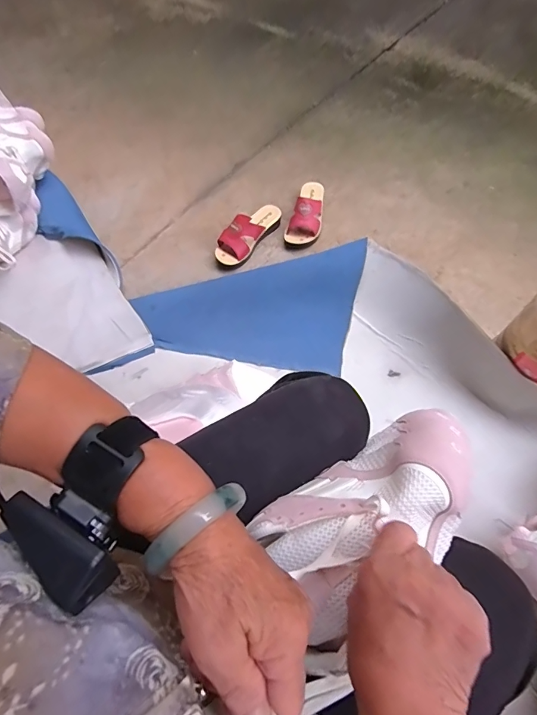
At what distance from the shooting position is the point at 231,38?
5.065 feet

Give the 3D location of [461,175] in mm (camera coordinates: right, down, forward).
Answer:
(534, -504, 1115)

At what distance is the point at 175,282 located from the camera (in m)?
0.999

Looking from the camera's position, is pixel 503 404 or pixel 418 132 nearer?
pixel 503 404

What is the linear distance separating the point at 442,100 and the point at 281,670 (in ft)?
5.181

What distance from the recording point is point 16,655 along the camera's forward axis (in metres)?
0.172

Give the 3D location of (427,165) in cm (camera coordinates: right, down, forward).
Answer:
(45.3, -54.7, 114.2)

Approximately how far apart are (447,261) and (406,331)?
25.8 cm

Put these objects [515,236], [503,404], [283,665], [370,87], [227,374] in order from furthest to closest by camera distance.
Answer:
1. [370,87]
2. [515,236]
3. [503,404]
4. [227,374]
5. [283,665]

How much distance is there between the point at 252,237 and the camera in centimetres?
102.3

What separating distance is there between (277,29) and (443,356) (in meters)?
1.500

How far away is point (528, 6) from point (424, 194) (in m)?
1.130

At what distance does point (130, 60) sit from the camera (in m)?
1.480

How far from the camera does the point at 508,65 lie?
1.464 metres

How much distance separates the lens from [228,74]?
4.707 feet

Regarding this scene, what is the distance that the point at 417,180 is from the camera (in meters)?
1.118

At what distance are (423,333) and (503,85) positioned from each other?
1041 mm

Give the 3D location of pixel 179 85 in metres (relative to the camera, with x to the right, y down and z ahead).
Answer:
(-0.311, -0.948, 1.403)

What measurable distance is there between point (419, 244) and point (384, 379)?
400 mm

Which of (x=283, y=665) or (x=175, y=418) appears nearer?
(x=283, y=665)

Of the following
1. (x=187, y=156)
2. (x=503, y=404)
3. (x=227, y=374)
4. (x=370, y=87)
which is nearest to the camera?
(x=227, y=374)

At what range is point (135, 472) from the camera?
0.216 metres

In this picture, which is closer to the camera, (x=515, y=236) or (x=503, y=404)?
(x=503, y=404)
